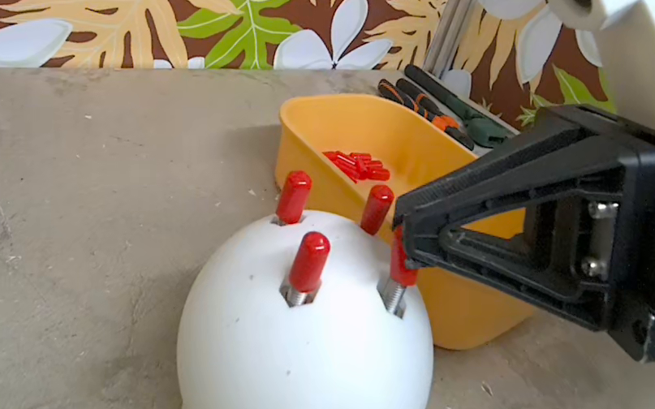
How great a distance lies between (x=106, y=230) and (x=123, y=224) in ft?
0.043

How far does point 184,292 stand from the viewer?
353 mm

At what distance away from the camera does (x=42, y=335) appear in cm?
29.6

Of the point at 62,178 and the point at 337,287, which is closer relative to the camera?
the point at 337,287

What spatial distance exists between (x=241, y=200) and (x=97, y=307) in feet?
0.506

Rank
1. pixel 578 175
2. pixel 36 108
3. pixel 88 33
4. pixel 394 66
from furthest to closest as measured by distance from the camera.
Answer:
1. pixel 394 66
2. pixel 88 33
3. pixel 36 108
4. pixel 578 175

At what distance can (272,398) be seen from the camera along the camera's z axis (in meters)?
0.212

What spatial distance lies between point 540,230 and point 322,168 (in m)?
0.219

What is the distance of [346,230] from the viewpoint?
250mm

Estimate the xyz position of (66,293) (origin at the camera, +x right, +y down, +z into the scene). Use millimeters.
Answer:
(-154, 48, 322)

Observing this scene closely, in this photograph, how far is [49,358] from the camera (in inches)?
11.33

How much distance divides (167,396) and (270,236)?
11.4 cm

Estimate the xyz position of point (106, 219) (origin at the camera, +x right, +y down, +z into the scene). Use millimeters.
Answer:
(-156, 8, 381)

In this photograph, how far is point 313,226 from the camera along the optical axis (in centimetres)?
24.6

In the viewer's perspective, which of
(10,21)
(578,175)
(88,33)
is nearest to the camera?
(578,175)

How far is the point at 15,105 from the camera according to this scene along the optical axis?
1.497 ft

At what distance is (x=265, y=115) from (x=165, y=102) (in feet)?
0.347

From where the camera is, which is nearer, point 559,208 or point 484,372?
point 559,208

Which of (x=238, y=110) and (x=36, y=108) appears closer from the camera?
(x=36, y=108)

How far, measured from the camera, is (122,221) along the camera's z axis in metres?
0.387

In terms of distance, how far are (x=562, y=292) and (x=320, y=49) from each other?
0.639 meters

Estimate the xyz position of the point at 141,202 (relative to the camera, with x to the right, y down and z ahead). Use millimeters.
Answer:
(-140, -3, 408)

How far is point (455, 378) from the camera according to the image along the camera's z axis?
1.211 ft
